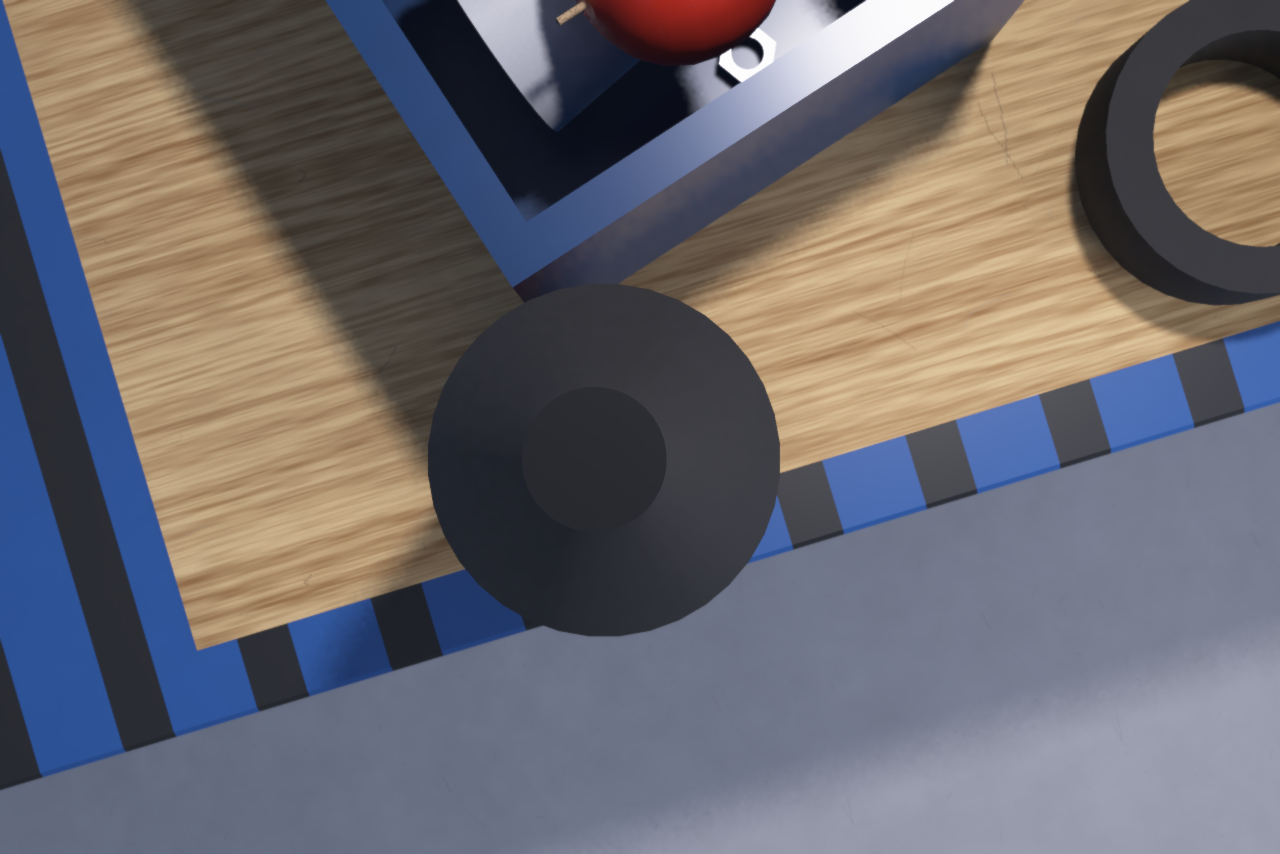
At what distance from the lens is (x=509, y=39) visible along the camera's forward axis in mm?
596

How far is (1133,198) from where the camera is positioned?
0.65 meters

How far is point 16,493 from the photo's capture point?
0.69 m

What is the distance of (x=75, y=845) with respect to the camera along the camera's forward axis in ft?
5.04

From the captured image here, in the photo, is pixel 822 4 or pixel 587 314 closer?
pixel 587 314

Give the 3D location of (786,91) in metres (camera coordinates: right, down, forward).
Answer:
(0.042, -0.095, 0.525)

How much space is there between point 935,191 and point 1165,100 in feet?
0.30

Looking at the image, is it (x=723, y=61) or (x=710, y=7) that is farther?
(x=723, y=61)

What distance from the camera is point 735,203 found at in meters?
0.68

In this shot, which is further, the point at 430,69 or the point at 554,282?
the point at 430,69

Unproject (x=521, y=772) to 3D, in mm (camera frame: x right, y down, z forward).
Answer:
(-98, 286, 1534)

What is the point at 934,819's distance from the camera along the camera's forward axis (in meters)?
1.53

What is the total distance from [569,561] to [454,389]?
0.06 metres

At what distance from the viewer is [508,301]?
0.69 m

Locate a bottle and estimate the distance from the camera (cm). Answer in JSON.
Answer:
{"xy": [604, 460], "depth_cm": 38.2}

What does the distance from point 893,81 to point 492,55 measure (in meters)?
0.16

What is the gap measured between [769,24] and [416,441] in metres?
0.20

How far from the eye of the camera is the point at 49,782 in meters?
1.54
